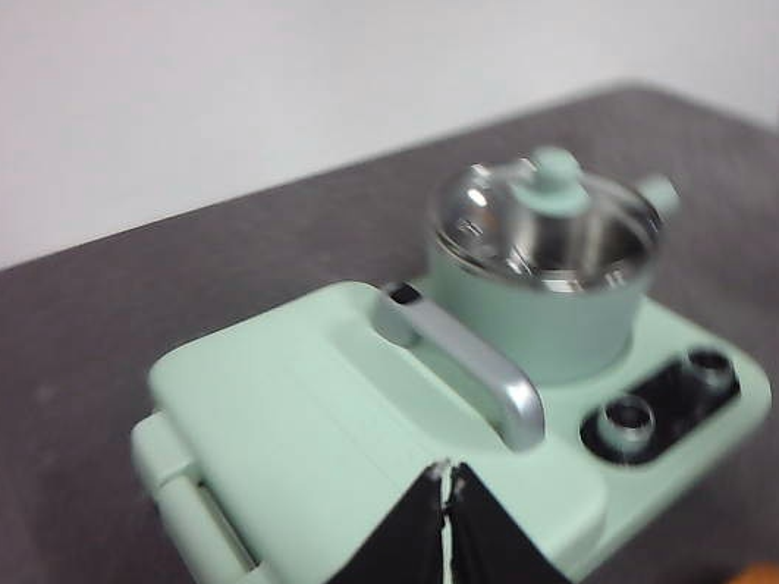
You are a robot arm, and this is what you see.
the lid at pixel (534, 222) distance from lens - 44 centimetres
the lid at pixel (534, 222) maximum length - 16 centimetres
